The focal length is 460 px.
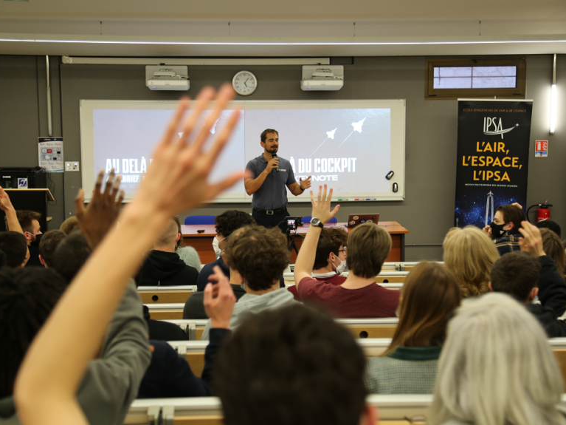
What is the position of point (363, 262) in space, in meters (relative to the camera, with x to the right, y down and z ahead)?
(0.38, 0.24, 2.17)

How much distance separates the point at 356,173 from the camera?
714 centimetres

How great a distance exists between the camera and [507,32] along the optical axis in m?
6.24

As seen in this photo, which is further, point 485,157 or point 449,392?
point 485,157

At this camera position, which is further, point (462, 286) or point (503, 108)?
point (503, 108)

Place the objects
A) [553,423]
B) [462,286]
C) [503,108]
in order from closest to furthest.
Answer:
[553,423], [462,286], [503,108]

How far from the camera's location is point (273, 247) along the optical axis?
182 centimetres

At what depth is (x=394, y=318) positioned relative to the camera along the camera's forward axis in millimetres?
2076

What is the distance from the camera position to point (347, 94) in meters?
7.09

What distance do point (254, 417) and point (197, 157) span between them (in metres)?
0.28

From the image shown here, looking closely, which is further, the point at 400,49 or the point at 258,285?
the point at 400,49

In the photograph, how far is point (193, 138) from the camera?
0.49 metres

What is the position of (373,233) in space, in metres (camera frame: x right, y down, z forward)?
(0.44, 0.10, 2.25)

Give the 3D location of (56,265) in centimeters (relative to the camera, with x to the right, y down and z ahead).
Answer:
(-68, 16, 137)

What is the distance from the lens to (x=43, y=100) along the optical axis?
692cm

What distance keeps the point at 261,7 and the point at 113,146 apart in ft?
10.3

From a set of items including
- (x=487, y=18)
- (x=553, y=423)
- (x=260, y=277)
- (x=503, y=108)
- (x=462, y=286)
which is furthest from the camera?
(x=503, y=108)

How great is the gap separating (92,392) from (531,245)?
2057 mm

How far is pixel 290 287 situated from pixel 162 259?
0.86 meters

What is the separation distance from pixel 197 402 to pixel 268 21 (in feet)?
18.0

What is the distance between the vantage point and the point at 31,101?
272 inches

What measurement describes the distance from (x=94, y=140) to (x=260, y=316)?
279 inches

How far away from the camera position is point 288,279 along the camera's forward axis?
10.4ft
